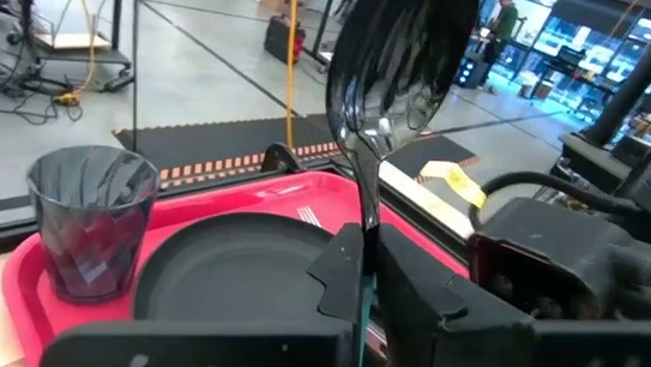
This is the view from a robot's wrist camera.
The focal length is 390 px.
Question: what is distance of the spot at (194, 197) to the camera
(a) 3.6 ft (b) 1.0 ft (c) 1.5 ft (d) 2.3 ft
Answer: c

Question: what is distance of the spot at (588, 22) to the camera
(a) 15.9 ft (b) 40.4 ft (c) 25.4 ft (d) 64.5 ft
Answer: a

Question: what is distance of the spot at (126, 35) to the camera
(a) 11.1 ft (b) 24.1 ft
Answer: a

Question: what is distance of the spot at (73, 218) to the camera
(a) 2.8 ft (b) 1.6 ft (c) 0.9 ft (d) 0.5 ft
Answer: c

